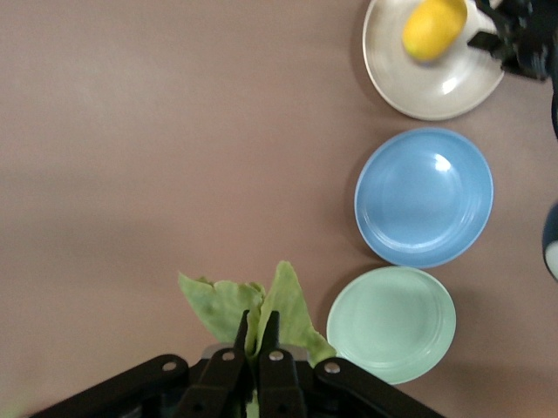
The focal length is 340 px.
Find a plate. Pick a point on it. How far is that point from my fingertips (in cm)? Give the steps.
Where the fingertips would meet: pixel (260, 340), depth ≈ 16.4 cm
Plate: pixel (392, 320), depth ≈ 52.2 cm
Forward = object depth - fingertip depth = 52.2 - 16.4 = 35.8 cm
Right of the fingertips ≈ 18.2 cm
Down from the fingertips ≈ 10.4 cm
Total distance = sqrt(forward^2 + right^2 + down^2) = sqrt(35.8^2 + 18.2^2 + 10.4^2) = 41.5 cm
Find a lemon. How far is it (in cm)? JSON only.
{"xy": [434, 25], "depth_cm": 38.9}
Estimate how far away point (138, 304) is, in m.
0.511
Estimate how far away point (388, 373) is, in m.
0.535
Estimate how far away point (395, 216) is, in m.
0.489
